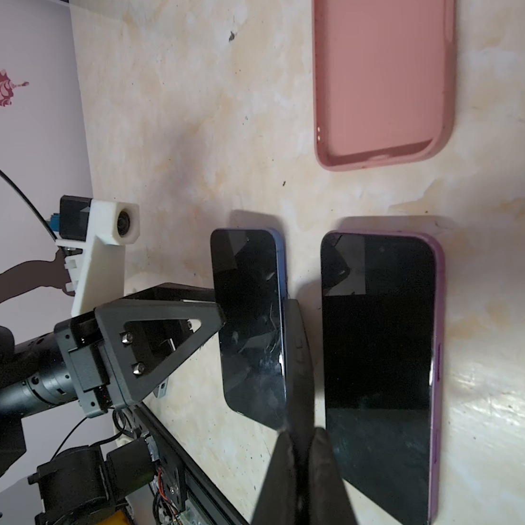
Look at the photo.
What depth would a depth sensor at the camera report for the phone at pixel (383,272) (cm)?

15.9cm.

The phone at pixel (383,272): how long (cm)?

14.3cm.

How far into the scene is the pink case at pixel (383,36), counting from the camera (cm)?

15.1cm.

